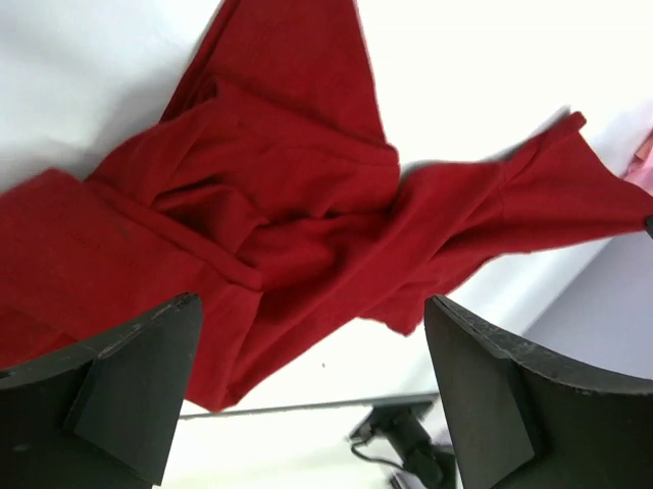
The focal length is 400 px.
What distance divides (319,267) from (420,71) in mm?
159

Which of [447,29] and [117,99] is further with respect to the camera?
[447,29]

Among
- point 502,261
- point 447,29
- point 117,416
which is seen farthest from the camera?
point 502,261

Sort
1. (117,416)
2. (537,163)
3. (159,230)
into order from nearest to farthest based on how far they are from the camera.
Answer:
(117,416)
(159,230)
(537,163)

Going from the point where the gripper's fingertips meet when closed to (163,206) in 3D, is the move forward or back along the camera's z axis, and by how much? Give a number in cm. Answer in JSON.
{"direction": "forward", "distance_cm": 6.5}

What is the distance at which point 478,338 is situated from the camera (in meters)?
0.096

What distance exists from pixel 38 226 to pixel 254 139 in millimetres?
112

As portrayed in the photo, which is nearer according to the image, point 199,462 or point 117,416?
point 117,416

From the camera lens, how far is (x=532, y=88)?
0.361 meters

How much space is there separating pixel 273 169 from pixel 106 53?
0.102 meters

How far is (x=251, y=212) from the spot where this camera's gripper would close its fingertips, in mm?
120

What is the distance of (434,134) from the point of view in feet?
1.083

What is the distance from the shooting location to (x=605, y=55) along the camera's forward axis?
1.284 feet

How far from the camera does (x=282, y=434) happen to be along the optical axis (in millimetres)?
516

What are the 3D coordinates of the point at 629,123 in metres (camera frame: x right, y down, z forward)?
(0.387, -0.164, 0.510)

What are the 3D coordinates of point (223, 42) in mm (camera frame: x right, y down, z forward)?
(-54, -106, 202)

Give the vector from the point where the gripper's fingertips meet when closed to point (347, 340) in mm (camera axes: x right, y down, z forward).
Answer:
(27, 88, 311)

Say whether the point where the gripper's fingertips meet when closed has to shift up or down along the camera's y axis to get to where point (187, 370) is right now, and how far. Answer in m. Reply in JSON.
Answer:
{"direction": "down", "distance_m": 0.023}

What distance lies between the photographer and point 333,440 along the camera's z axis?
625 millimetres

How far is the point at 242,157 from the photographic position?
22.0 centimetres

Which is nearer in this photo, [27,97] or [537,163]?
[27,97]

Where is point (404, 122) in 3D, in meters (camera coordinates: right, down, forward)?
(0.057, -0.098, 0.305)

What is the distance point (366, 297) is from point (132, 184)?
0.211 metres

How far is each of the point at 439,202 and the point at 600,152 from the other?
321 mm

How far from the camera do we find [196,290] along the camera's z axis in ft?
0.800

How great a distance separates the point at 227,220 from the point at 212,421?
0.893 ft

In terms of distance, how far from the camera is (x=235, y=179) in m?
0.234
